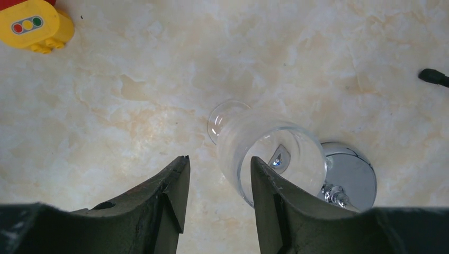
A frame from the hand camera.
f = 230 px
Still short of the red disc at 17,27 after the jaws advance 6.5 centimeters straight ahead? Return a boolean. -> True
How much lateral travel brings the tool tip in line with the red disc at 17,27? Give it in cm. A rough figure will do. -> 21 centimeters left
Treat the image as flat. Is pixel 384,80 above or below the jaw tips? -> Above
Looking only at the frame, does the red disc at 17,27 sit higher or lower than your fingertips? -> Higher
